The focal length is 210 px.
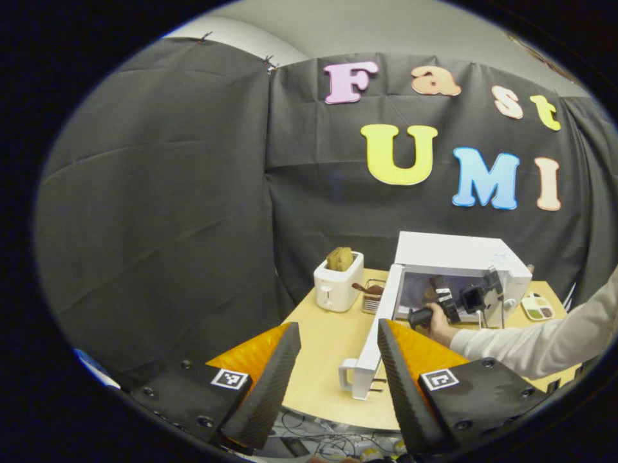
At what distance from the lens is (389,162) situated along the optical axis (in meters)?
0.834

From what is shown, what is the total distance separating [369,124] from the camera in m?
0.816

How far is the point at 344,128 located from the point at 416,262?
76.4 centimetres

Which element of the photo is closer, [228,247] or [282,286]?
[228,247]

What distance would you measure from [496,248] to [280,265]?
1082 millimetres

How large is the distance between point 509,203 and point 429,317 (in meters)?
0.814

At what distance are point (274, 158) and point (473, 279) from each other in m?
1.042

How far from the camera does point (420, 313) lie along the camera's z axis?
41.5 cm

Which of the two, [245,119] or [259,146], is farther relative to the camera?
[259,146]

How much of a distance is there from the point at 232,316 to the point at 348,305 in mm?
565

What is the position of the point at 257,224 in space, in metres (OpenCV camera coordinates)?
(-0.255, -0.042, 0.997)

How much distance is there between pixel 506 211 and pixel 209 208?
53.43 inches

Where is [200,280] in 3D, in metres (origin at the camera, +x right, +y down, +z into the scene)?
(-0.451, 0.220, 0.739)

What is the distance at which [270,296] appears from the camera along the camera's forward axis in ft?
3.541

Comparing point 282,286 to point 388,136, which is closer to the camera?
point 388,136

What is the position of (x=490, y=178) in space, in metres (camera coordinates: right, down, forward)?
(0.823, -0.296, 0.647)

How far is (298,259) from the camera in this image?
44.04 inches

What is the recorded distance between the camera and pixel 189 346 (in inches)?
24.95

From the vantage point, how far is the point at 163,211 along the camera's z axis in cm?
60.4

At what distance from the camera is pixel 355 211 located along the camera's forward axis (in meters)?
0.954

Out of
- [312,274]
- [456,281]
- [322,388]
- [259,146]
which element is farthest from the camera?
[312,274]

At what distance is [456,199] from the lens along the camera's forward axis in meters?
0.764

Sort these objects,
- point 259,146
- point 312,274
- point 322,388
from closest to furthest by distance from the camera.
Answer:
point 322,388, point 259,146, point 312,274
